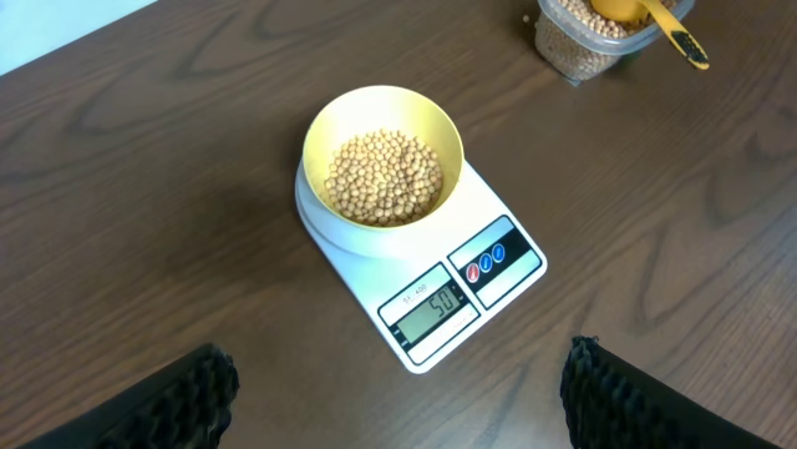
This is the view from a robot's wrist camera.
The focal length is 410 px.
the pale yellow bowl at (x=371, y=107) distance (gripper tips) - 10.7 in
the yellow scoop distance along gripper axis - 13.1 in
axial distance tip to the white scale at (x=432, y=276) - 8.4 in
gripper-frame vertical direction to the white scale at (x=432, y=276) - down
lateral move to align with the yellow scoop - right 9.7 in
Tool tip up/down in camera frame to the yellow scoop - up
